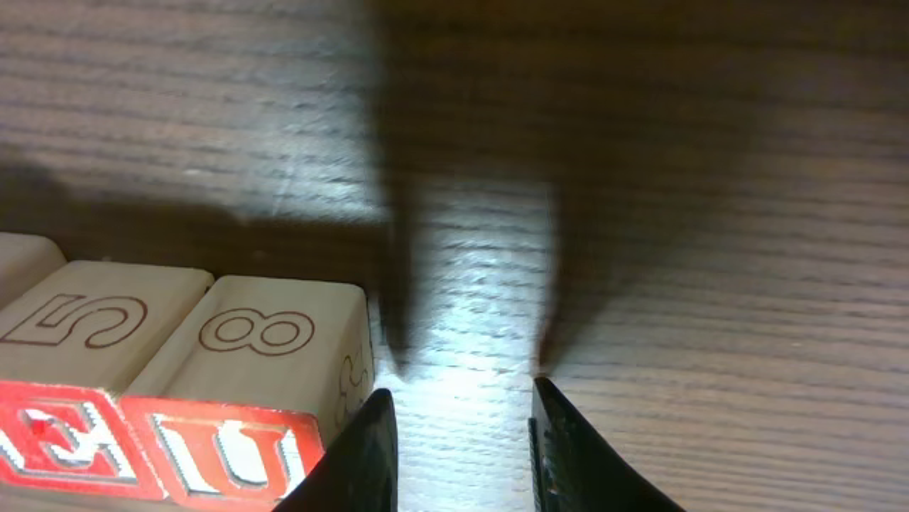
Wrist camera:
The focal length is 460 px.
**Question:** In this picture, the light-wood cube at column 33, row 258 is left of the gripper or right?
**Answer:** left

**Question:** up/down in my cam frame to face the light-wood cube at column 33, row 258
**Answer:** up

